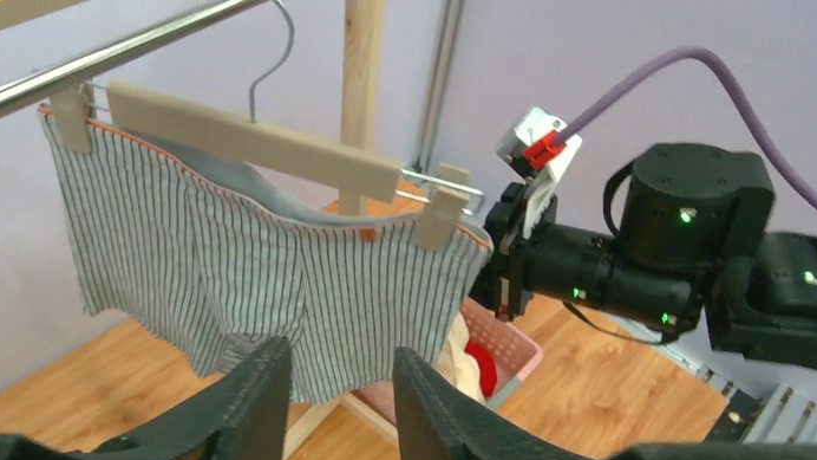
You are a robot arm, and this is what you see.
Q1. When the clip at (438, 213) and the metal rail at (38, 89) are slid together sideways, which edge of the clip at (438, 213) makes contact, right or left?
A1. Left

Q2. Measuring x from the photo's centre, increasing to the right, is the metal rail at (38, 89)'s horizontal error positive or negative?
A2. Negative

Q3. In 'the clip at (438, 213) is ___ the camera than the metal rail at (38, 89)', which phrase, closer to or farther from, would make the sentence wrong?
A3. Closer to

